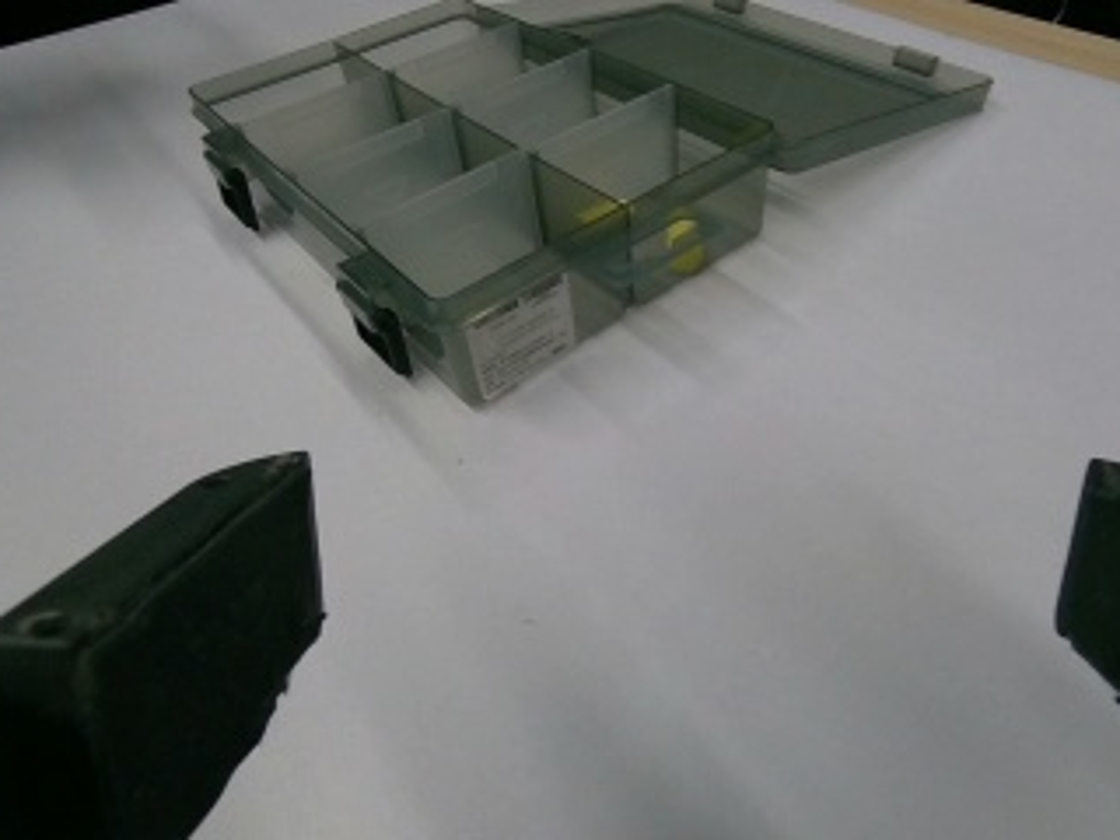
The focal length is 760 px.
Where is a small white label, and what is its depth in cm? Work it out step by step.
Pixel: (523, 337)
Edges: (474, 364), (570, 312)
Size in the image = sqrt((570 - 474)^2 + (364 - 312)^2) = 109 px
Actual size ≈ 3.3 cm
Distance from the camera = focal length * actual size / size in the image = 760 * 3.3 / 109 = 23.0 cm
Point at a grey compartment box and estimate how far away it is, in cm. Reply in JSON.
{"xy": [516, 152], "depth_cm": 24.3}
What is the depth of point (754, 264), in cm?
26.5
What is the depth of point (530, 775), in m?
0.15
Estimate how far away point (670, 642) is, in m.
0.17
